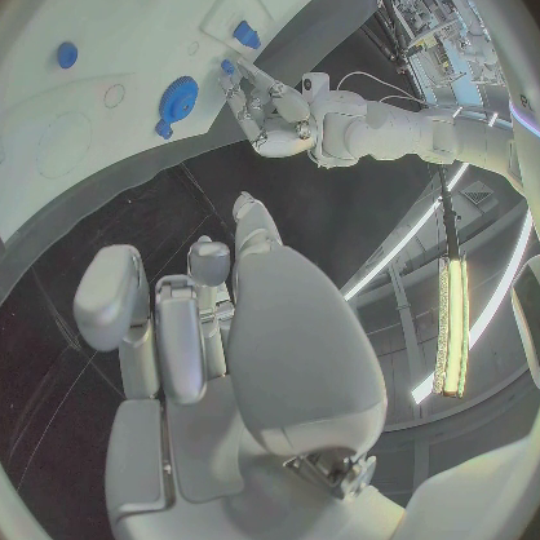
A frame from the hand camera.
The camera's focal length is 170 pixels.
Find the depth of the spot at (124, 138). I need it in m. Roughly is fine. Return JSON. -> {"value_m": 0.15}
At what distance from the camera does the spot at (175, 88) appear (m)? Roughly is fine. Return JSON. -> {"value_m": 0.16}
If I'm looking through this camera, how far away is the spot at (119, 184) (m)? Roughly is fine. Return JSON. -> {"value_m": 0.21}
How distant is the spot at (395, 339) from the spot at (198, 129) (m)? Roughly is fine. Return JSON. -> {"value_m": 2.87}
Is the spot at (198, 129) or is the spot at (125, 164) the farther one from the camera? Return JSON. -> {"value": "spot at (198, 129)"}
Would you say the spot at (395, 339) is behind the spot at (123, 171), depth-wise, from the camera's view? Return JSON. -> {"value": true}
